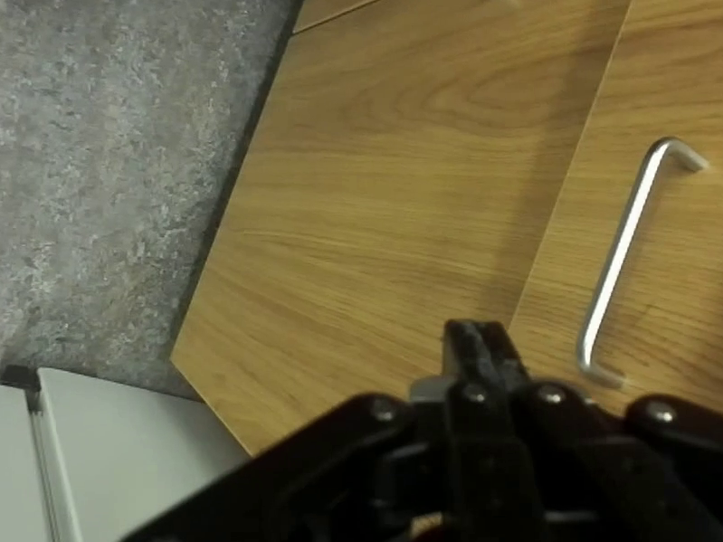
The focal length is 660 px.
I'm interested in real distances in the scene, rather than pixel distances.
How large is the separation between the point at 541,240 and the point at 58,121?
722 millimetres

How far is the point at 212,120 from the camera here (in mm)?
962

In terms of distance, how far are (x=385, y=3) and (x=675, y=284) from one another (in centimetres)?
47.5

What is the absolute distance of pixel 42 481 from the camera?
58.1cm

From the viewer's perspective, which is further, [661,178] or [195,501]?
[661,178]

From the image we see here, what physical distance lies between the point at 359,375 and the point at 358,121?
25.8 cm

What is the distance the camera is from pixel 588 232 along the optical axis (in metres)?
0.337

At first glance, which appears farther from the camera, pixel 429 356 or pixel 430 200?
pixel 430 200

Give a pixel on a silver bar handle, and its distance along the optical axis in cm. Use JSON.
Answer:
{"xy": [622, 256], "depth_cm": 29.4}

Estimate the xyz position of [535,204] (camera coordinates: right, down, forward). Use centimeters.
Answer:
(10.1, -3.9, 38.9)

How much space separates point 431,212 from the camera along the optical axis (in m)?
0.476

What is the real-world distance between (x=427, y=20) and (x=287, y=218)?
0.787ft

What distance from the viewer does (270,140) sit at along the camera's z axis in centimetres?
81.3

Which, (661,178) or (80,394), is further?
(80,394)

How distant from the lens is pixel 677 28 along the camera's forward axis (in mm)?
333

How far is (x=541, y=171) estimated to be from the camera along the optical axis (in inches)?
15.50

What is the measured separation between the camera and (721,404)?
0.257m

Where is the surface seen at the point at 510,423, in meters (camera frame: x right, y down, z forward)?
(0.027, 0.027, 0.118)
